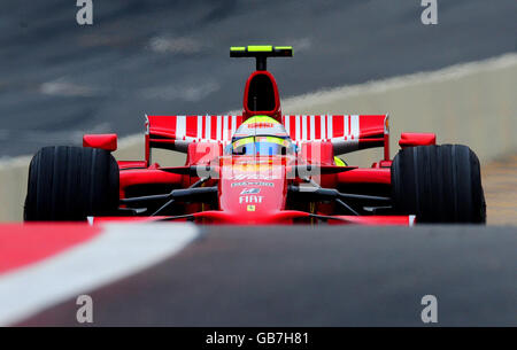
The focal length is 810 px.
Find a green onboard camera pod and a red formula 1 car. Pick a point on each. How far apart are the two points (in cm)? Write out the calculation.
Green onboard camera pod: pixel (261, 53), depth ≈ 372.8 cm
Red formula 1 car: pixel (262, 170), depth ≈ 275.0 cm
Gap across the image ≈ 54.5 cm
Depth gap = 372.8 - 275.0 = 97.8 cm
Straight-line distance = √(gap across the image² + depth gap²) = √(54.5² + 97.8²) = 112.0 cm
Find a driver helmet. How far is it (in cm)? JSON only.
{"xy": [261, 138], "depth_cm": 312.9}
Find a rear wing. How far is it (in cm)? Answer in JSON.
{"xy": [293, 124], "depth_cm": 385.3}
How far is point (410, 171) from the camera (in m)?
2.52
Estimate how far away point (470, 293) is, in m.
1.50
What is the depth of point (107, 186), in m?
2.58
